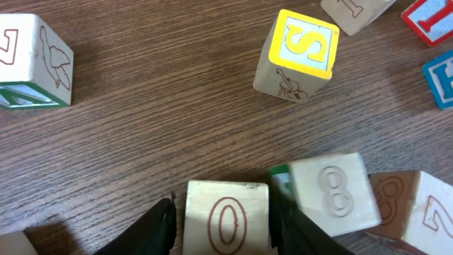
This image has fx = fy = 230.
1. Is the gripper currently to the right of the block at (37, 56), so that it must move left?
Yes
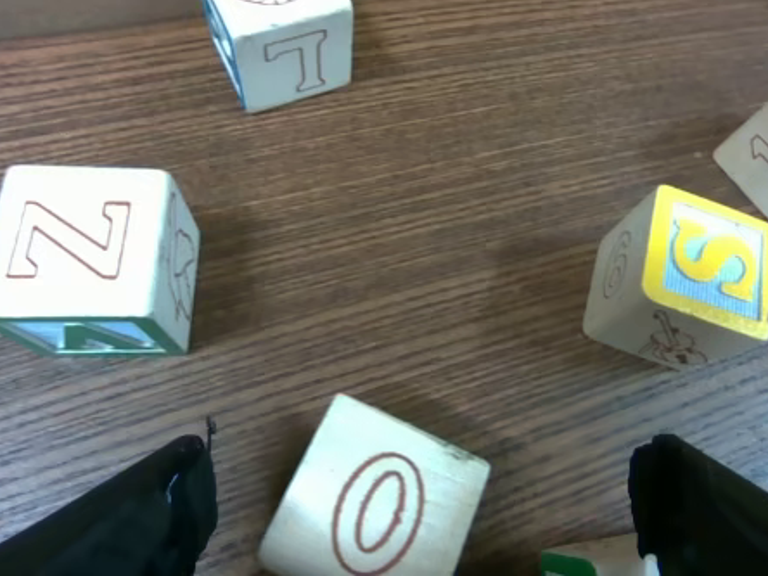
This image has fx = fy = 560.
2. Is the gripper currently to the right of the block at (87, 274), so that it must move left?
Yes
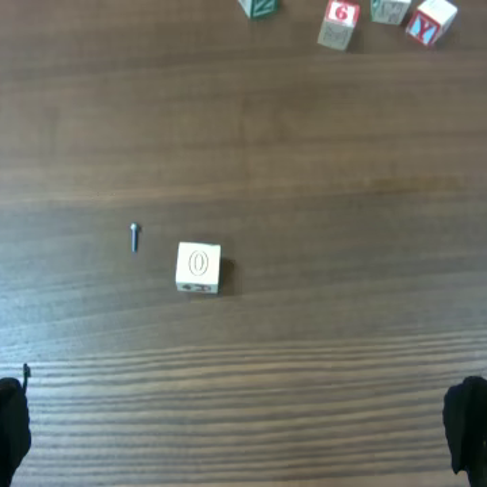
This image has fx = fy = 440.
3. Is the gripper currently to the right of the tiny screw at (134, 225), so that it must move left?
Yes
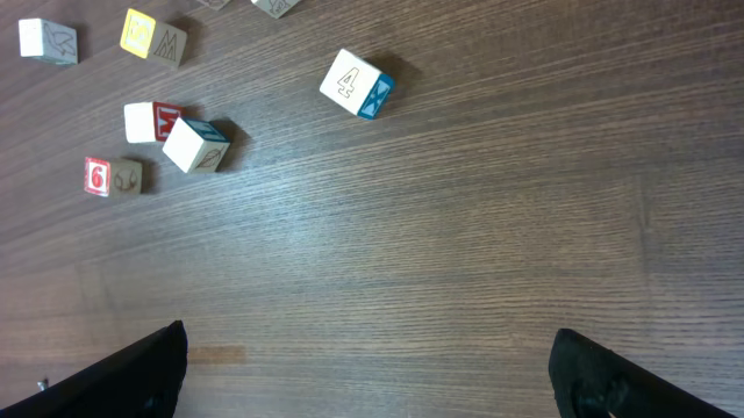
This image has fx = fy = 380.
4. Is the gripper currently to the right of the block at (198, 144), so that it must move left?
Yes
